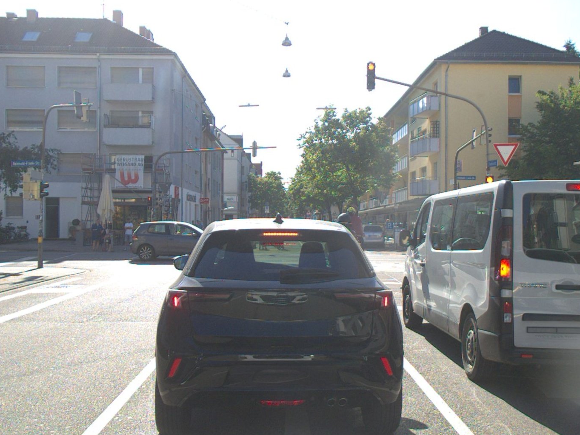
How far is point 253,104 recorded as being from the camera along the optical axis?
46.8 meters

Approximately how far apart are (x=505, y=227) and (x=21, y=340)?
20.6 feet

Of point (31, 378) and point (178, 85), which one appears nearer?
point (31, 378)

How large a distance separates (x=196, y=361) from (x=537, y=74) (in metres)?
47.2

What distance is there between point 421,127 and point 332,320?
5114 cm

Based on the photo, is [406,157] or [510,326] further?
[406,157]

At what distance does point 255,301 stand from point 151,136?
139 feet

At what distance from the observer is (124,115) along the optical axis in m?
47.1

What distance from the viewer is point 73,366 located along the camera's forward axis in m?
7.33

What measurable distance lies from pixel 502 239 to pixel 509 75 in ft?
145

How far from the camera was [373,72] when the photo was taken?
22.2m

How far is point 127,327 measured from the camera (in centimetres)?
1004

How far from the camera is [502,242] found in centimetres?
633

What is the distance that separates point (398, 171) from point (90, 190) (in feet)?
102

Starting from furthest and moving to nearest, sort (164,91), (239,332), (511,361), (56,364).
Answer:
(164,91) > (56,364) > (511,361) > (239,332)

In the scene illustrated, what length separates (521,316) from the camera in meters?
6.17

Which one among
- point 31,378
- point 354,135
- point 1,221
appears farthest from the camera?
point 354,135

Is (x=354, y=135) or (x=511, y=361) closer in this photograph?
(x=511, y=361)

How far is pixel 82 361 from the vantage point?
7693 mm

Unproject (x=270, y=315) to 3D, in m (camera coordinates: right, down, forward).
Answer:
(-0.13, 0.62, 4.54)

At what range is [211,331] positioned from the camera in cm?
457

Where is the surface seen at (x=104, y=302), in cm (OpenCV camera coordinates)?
(-354, 156, 1316)

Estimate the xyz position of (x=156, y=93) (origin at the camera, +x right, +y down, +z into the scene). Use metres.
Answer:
(-9.09, -8.05, 46.88)
